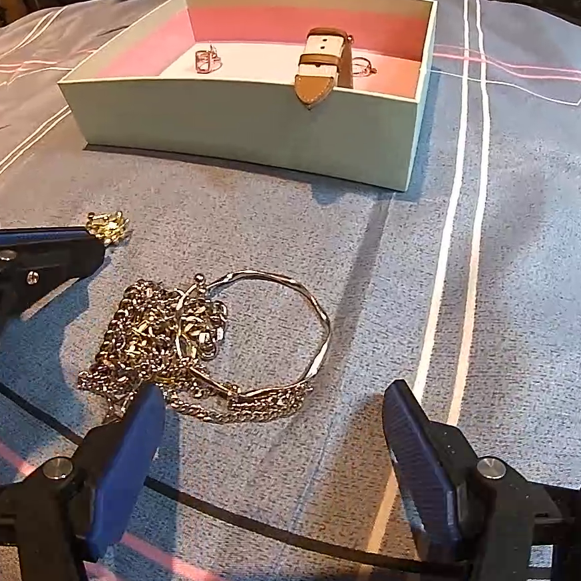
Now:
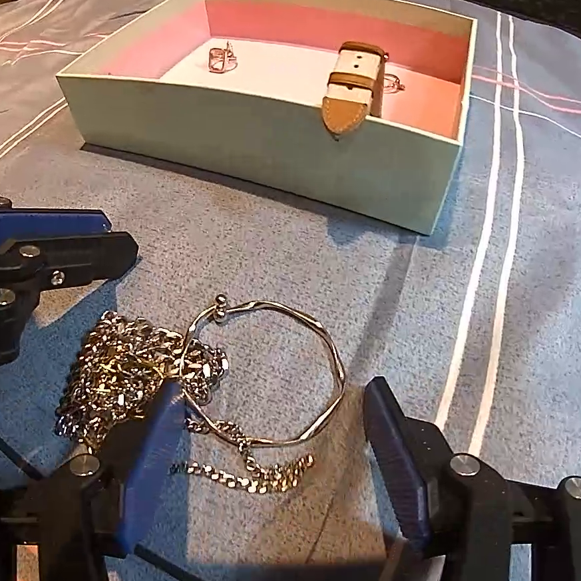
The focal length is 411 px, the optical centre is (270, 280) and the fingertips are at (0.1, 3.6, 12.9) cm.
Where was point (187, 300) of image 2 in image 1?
[190, 261]
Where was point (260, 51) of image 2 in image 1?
[241, 50]
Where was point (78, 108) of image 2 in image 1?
[80, 113]
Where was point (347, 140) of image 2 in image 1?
[318, 109]
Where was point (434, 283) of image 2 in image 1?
[411, 229]
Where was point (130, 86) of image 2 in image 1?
[128, 87]
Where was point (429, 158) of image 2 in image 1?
[394, 120]
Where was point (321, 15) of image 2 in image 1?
[293, 12]
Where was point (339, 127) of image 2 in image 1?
[310, 98]
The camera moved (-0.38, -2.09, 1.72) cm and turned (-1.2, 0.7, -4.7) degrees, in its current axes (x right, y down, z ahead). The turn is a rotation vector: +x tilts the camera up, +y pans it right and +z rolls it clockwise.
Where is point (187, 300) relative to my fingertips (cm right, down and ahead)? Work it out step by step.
Match in image 1: (190, 261)
Lens distortion: small
With the camera's turn undone = (190, 261) rotated by (1.2, -0.7, 4.7) degrees = (187, 246)
Parallax in y = 246 − 300 = -54 px
Pixels from centre = 246 − 280 = -34 px
Depth = (focal length × move down − pixels from centre × move ahead) ÷ parallax = (411 × (-2.09) − (-34) × 1.72) ÷ (-54) = (-858.99 − (-58.48)) ÷ (-54) = -800.51 ÷ (-54) = 14.8 cm
Right of the camera = (x − centre x) × depth ÷ focal length = (187 − 270) × 14.8 ÷ 411 = -3.0 cm
Down from the camera = (y − centre y) × depth ÷ focal length = (300 − 280) × 14.8 ÷ 411 = 0.7 cm
From the fingertips = (right, down, depth) − fingertips = (-3.0, 0.7, 14.8) − (0.1, 3.6, 12.9) = (-3.1, -2.9, 1.9) cm
Between the fingers? no
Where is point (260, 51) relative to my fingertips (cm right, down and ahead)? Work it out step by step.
Match in image 1: (241, 50)
Lens distortion: too large to triangulate
Depth ≈ 26.3 cm
Right of the camera ≈ -0.7 cm
Down from the camera ≈ -16.5 cm
From the fingertips = (right, down, depth) − fingertips = (-0.7, -16.5, 26.3) − (0.1, 3.6, 12.9) = (-0.8, -20.1, 13.4) cm
Between the fingers? no
